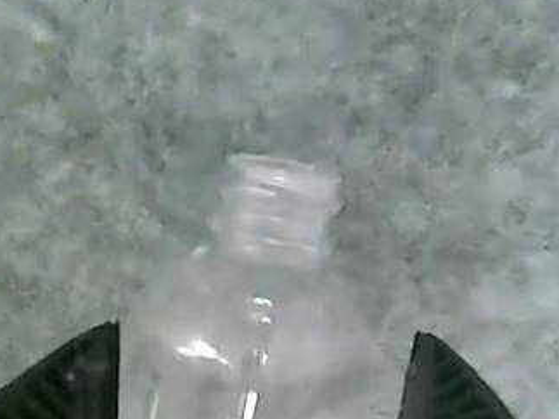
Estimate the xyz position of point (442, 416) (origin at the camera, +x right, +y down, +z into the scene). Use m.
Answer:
(0.023, 0.029, 0.111)

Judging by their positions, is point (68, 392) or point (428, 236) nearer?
point (68, 392)

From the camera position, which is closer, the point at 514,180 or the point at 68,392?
the point at 68,392

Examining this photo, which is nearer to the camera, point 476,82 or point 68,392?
point 68,392

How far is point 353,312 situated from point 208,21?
0.063 m

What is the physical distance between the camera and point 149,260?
143 mm

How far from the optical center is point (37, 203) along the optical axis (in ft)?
0.441

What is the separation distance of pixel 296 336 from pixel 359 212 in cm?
2.7

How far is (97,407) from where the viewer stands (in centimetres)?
11.4

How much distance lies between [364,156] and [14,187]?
64 mm

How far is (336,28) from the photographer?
14.1cm

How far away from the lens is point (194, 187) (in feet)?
0.464

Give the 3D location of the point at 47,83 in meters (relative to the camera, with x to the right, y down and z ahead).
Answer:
(-0.039, -0.021, 0.130)

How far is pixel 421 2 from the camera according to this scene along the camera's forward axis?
0.144 m

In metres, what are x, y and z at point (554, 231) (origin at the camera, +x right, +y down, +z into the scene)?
(0.056, 0.004, 0.164)

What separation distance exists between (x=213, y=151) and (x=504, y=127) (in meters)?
0.057

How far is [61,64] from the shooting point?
130 mm

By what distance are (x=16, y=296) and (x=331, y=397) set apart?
0.065 metres

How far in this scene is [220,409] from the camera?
0.474 ft

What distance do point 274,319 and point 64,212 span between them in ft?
0.141

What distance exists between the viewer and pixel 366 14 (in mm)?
142
